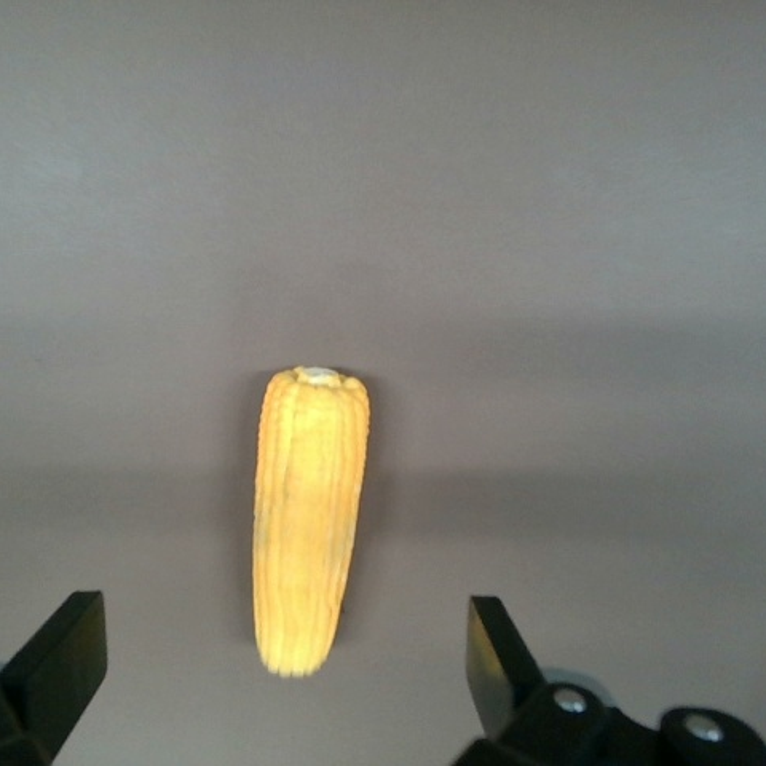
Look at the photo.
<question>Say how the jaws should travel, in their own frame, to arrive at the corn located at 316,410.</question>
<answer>right 0.2 in; up 1.4 in; forward 4.4 in</answer>
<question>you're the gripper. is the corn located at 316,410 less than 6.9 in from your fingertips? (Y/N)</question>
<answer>Y</answer>
